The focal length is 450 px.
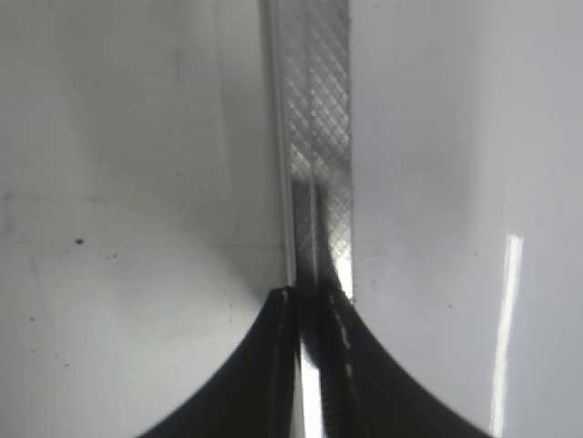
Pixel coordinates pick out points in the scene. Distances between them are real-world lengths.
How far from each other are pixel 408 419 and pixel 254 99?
7.6 centimetres

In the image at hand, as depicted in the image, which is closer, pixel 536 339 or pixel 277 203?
pixel 277 203

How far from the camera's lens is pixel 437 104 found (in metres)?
0.113

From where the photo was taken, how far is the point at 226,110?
0.357 ft

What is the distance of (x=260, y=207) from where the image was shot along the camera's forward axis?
0.118 m

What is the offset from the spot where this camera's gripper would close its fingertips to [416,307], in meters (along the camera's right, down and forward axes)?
(0.033, -0.006, 0.010)

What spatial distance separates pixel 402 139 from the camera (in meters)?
0.115

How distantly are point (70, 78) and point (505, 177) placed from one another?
11.1cm

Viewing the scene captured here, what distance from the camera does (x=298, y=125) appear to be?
0.349ft

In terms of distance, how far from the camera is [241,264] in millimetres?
122

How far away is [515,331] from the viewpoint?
0.138 meters

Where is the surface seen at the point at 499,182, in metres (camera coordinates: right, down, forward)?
(0.056, -0.006, 0.122)

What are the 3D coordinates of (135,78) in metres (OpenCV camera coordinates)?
(-0.036, -0.029, 0.104)

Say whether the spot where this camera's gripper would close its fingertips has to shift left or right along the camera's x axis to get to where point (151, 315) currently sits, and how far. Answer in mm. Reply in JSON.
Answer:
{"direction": "left", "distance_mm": 41}

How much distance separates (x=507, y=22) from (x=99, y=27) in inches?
3.77

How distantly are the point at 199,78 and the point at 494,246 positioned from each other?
92 mm

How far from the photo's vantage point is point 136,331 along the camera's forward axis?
0.123m

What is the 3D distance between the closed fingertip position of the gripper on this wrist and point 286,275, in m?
0.017

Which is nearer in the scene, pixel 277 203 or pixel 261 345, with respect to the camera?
pixel 261 345

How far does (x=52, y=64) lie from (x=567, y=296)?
154 millimetres

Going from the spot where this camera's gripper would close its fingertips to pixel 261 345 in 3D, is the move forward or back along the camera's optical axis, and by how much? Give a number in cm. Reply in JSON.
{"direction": "back", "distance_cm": 3.2}

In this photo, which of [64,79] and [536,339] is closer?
[64,79]

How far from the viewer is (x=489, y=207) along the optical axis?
124mm

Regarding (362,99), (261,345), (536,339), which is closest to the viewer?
(261,345)

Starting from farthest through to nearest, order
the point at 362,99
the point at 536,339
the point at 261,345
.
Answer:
the point at 536,339 > the point at 362,99 > the point at 261,345

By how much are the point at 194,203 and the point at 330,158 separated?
0.119 feet

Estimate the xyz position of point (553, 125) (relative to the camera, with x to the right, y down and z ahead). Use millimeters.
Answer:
(69, -21, 120)
